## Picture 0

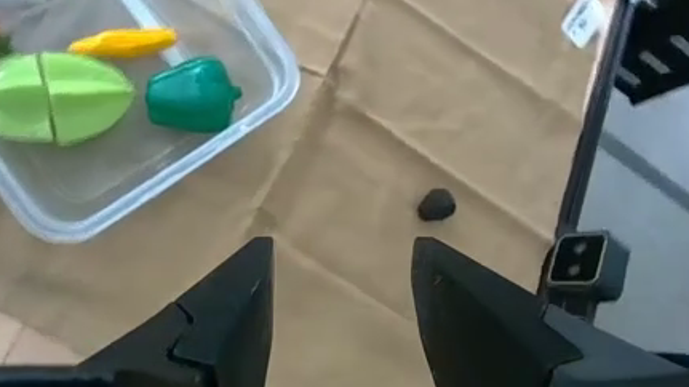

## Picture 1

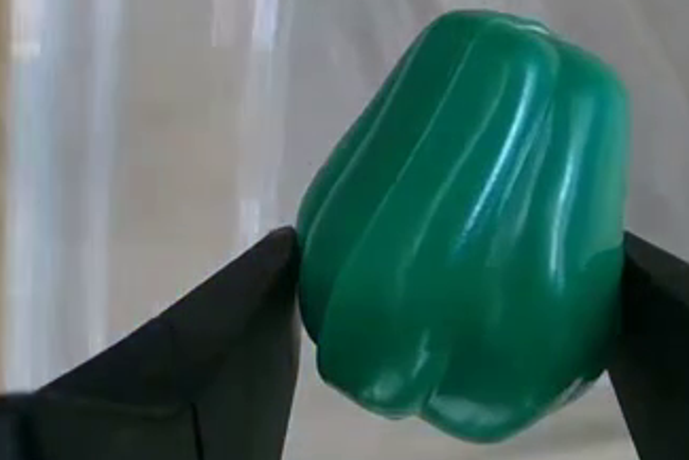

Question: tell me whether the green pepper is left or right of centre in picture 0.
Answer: Left.

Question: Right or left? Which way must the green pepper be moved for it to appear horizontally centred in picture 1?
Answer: Left.

